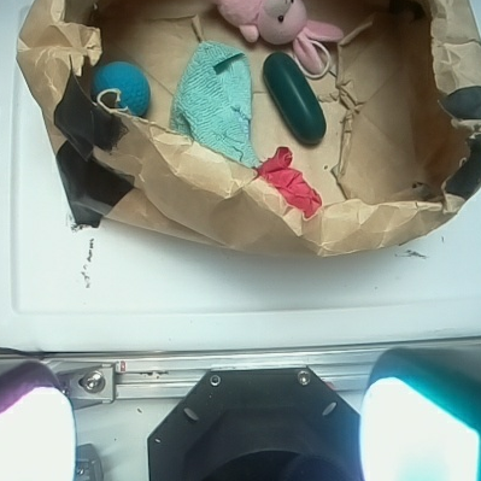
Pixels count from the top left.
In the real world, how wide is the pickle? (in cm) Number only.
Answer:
2.7
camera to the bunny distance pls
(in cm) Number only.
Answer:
27.3
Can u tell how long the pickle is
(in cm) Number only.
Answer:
7.3
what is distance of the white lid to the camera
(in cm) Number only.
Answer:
28.9
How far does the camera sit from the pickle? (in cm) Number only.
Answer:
28.3
